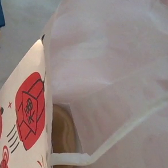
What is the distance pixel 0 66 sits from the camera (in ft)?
1.176

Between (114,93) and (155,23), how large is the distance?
94mm

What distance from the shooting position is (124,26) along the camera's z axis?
162 millimetres

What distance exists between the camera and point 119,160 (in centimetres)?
24.3

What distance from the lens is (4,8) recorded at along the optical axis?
0.402 metres

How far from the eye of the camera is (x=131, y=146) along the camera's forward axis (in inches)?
9.10

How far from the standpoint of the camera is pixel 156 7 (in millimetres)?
151

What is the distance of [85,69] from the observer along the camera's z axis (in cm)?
21.5

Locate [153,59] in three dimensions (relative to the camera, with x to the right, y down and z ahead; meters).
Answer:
(0.053, -0.018, 0.187)

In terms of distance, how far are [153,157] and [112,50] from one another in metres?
0.105

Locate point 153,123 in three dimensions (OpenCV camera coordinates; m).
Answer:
(0.062, 0.036, 0.212)

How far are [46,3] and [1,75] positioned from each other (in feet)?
0.601

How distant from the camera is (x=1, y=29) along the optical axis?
0.383 metres

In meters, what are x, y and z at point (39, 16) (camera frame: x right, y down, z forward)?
(-0.085, -0.128, 0.433)

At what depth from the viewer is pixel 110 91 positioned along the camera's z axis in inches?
9.43
